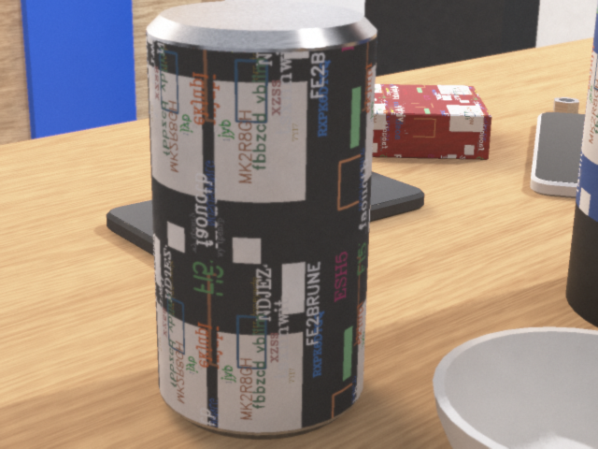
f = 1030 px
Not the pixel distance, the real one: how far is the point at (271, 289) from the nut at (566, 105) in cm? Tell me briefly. 46.4cm
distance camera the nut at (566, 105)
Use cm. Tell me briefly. Depth: 70.0cm.
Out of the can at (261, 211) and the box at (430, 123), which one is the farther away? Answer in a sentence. I'd go with the box.
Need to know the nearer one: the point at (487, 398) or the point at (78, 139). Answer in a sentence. The point at (487, 398) is closest.
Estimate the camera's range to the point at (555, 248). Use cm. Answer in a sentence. It's about 46.4cm away.
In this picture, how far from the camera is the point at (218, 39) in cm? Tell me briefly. Maybe 26.8cm.
